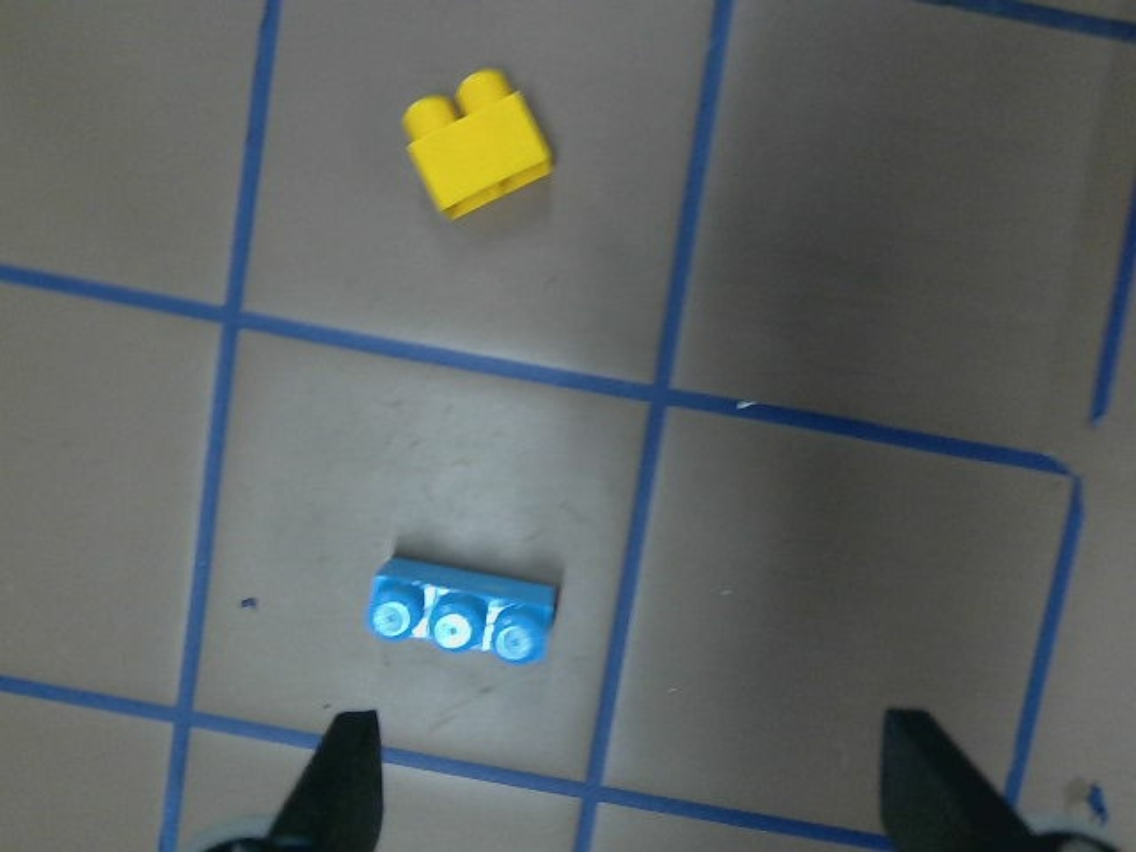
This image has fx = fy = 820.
What's the real length of the blue block, longest dimension, in inches? Use a full sentence.
The actual length of the blue block is close to 3.7 in.
How wide does the hand have to open to take the blue block, in inches? Use a full sentence.
The blue block is roughly 1.7 in across.
How far does the blue block lie from the point of view of this shot, in inches? Use a full sentence.
Seen from the camera, the blue block lies at a depth of 16.7 in.
